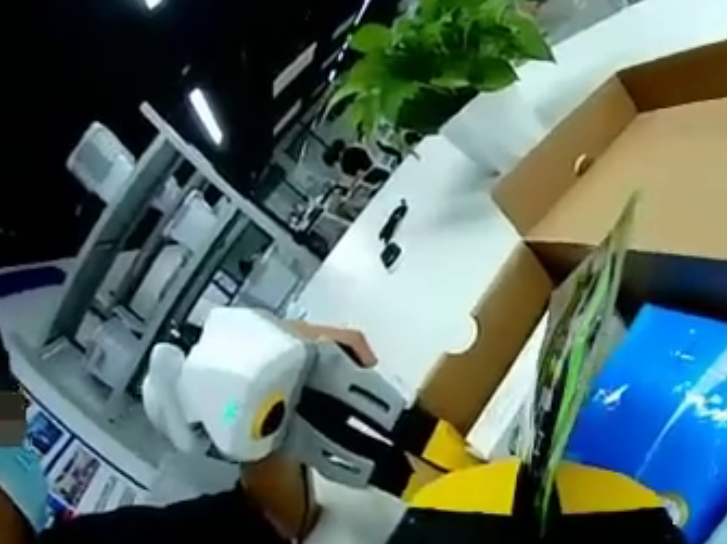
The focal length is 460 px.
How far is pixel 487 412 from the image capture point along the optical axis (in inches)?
9.81

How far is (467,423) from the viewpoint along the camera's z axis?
0.936ft

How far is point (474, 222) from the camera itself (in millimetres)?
677

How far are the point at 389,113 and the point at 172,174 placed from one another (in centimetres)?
254.8

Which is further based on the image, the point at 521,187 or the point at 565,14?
the point at 565,14

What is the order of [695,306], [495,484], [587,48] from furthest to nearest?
[587,48]
[695,306]
[495,484]

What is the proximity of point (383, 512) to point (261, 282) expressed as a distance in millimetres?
2220

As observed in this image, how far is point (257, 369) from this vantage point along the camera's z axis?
21.2 cm

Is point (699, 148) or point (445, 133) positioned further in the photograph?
point (445, 133)

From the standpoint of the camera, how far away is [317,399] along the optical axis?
0.262m

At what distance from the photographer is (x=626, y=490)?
7.4 cm

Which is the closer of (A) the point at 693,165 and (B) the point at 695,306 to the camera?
(B) the point at 695,306

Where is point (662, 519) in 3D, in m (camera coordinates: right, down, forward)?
(0.051, 0.048, 0.062)

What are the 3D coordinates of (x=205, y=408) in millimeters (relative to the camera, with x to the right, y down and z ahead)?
(-84, 66, 215)

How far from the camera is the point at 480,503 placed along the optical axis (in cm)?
8.1

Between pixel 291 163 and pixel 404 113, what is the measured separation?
16.252 ft

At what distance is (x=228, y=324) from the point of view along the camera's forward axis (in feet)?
0.790

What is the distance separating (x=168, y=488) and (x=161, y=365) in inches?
75.36

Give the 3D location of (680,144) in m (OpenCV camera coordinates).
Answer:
(0.185, -0.079, 0.217)

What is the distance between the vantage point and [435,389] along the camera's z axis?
0.282 meters

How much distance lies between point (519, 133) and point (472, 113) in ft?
0.309

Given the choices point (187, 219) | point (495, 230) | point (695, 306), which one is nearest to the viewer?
point (695, 306)

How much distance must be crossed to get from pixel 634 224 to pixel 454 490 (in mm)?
177
